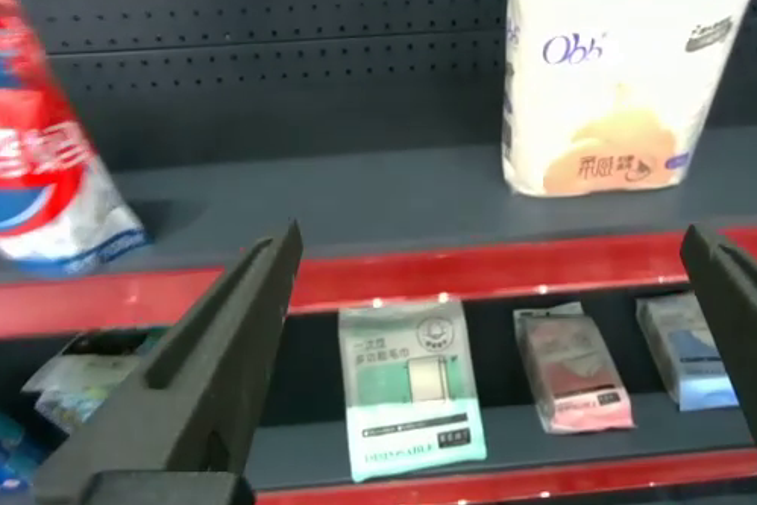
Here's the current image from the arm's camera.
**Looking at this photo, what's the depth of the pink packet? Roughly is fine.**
69 cm.

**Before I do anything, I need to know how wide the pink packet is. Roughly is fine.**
12 cm.

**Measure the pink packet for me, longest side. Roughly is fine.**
18 cm.

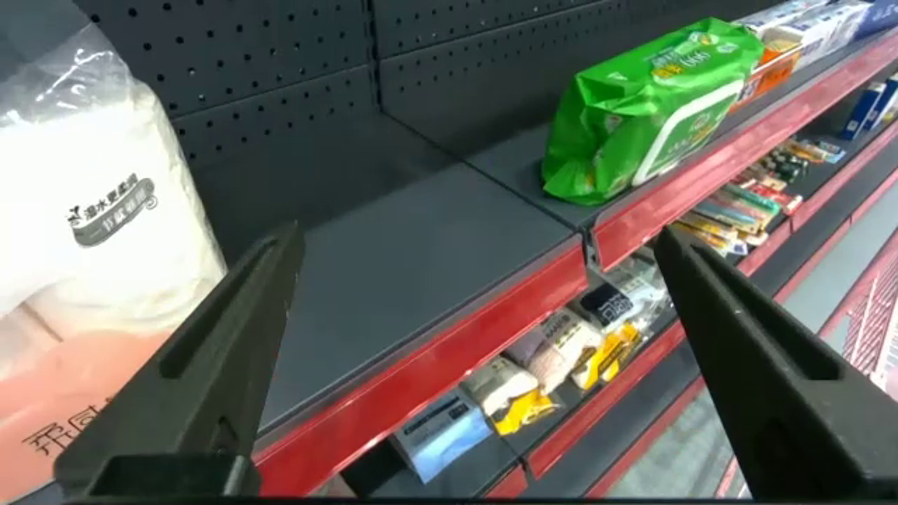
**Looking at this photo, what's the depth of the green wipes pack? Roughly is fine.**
32 cm.

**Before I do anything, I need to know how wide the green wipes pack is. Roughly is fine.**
10 cm.

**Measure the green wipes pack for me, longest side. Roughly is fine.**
21 cm.

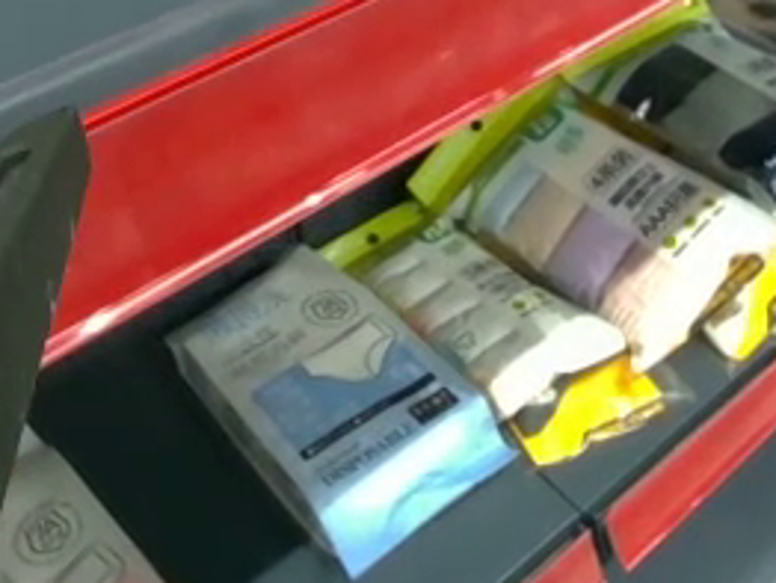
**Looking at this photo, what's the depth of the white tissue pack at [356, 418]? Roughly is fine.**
57 cm.

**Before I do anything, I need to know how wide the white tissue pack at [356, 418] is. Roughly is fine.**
12 cm.

